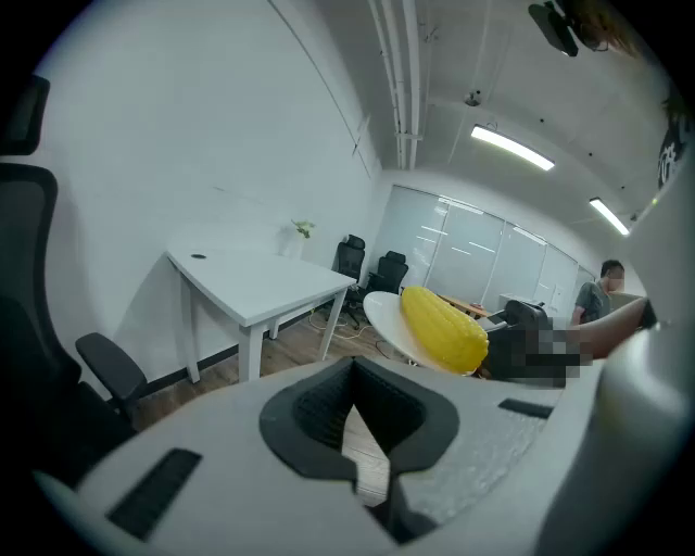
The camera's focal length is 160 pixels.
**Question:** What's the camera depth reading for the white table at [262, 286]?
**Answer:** 0.52 m

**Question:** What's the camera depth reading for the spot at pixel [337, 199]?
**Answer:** 1.79 m

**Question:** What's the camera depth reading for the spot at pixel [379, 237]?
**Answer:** 3.11 m

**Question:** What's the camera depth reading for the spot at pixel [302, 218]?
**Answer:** 1.37 m

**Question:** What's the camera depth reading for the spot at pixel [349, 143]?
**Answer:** 1.56 m

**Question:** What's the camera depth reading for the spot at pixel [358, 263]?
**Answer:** 2.56 m

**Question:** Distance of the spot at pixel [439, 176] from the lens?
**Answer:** 2.63 m

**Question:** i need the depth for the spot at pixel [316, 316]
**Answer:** 2.19 m

